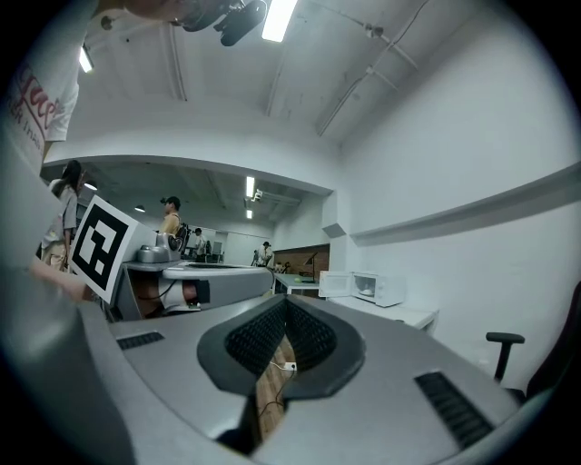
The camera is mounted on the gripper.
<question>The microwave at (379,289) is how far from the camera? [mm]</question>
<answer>~952 millimeters</answer>
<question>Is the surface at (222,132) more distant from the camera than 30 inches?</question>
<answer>yes</answer>
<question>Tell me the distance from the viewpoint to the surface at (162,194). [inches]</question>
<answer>~201 inches</answer>
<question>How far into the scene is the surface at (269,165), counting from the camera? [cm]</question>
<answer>~175 centimeters</answer>
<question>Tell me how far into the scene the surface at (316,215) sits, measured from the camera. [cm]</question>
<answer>~303 centimeters</answer>
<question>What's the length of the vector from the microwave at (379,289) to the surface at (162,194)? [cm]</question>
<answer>~826 centimeters</answer>
